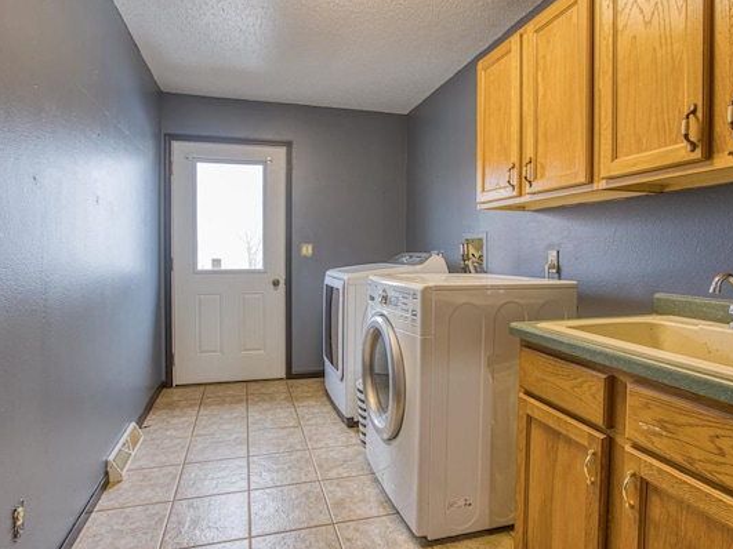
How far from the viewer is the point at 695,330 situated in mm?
1356

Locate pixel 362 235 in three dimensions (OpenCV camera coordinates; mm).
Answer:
(-35, -354, 4021)

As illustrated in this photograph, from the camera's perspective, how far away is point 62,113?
1.62 m

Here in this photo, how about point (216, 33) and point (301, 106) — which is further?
point (301, 106)

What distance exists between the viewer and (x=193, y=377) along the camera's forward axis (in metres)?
3.76

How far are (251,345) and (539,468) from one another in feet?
9.56

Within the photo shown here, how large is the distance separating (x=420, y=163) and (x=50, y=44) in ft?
8.91

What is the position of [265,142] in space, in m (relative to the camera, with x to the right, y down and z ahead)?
(-0.85, -1.11, 3.79)

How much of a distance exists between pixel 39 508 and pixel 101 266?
101 centimetres

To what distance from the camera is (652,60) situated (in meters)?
1.24

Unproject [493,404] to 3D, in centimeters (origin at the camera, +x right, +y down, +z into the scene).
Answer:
(49, 51, 174)

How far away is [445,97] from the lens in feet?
10.8

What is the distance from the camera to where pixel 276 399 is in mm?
3418

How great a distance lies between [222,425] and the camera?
9.54 feet

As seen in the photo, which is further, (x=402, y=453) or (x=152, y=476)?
(x=152, y=476)

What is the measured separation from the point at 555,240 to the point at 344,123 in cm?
240

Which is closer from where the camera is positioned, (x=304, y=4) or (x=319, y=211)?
(x=304, y=4)

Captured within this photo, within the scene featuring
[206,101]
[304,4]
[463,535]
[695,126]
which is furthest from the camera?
[206,101]

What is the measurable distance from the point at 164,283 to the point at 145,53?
168 centimetres

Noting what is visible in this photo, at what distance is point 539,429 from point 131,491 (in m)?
1.86

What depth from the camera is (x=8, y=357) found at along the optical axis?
127 cm

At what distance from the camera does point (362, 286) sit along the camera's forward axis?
112 inches

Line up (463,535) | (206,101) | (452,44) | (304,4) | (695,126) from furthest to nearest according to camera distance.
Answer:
(206,101) > (452,44) > (304,4) > (463,535) > (695,126)
